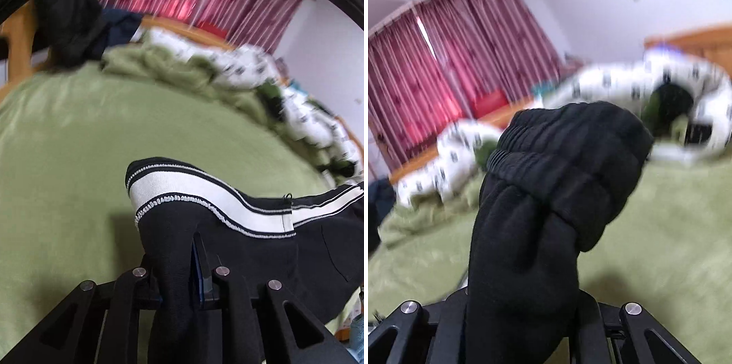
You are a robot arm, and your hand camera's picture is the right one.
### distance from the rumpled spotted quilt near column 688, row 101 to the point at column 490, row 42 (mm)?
2236 millimetres

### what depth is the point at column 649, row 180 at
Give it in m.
0.485 metres

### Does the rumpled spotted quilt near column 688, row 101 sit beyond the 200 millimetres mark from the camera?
Yes

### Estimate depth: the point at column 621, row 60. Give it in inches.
57.7 inches

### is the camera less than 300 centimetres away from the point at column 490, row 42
Yes

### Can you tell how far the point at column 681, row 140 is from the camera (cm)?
48.0 centimetres

